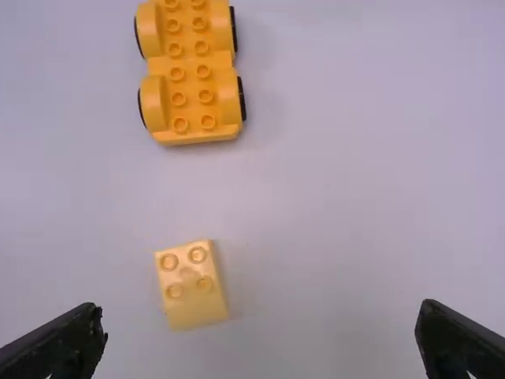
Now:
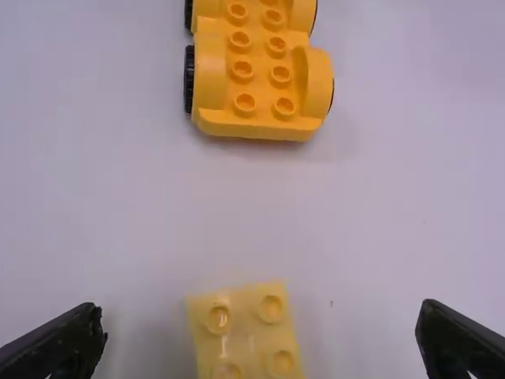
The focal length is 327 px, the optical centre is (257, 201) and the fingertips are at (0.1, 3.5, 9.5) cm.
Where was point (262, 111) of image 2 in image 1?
[194, 127]
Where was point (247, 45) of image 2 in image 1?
[180, 77]
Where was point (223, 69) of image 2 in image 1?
[160, 104]
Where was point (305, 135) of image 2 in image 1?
[228, 136]
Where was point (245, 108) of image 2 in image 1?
[179, 128]
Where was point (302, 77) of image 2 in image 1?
[217, 97]
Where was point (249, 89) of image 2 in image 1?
[184, 111]
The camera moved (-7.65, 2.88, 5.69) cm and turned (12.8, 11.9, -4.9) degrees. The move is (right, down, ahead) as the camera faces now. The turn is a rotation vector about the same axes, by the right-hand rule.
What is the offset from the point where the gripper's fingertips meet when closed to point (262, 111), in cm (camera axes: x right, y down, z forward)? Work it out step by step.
Same point in image 1: (194, 127)
Lens distortion: small
Corrected for the turn = (194, 127) rotated by (-12.8, -11.9, 4.9) degrees = (126, 191)
Disparity in x = 126 - 262 = -136 px
Pixels from centre = 126 - 257 = -131 px
Depth = (focal length * move right - pixels from centre * move ahead) / disparity = (327 * (-7.65) - (-131) * 5.69) / (-136) = (-2501.55 - (-745.39)) / (-136) = -1756.16 / (-136) = 12.9 cm
Right of the camera = (x - centre x) * depth / focal length = (262 - 257) * 12.9 / 327 = 0.2 cm
Down from the camera = (y - centre y) * depth / focal length = (111 - 201) * 12.9 / 327 = -3.6 cm
From the fingertips = (right, down, depth) - fingertips = (0.2, -3.6, 12.9) - (0.1, 3.5, 9.5) = (0.1, -7.1, 3.4) cm
If I closed now, would that point be between the fingertips? no
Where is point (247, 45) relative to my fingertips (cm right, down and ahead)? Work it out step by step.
Same point in image 1: (180, 77)
Lens distortion: small
Corrected for the turn = (180, 77) rotated by (-12.8, -11.9, 4.9) degrees = (119, 141)
Disparity in x = 119 - 247 = -128 px
Pixels from centre = 119 - 257 = -138 px
Depth = (focal length * move right - pixels from centre * move ahead) / disparity = (327 * (-7.65) - (-138) * 5.69) / (-128) = (-2501.55 - (-785.22)) / (-128) = -1716.33 / (-128) = 13.4 cm
Right of the camera = (x - centre x) * depth / focal length = (247 - 257) * 13.4 / 327 = -0.4 cm
Down from the camera = (y - centre y) * depth / focal length = (45 - 201) * 13.4 / 327 = -6.4 cm
From the fingertips = (right, down, depth) - fingertips = (-0.4, -6.4, 13.4) - (0.1, 3.5, 9.5) = (-0.5, -9.9, 3.9) cm
If I closed now, would that point be between the fingertips? no
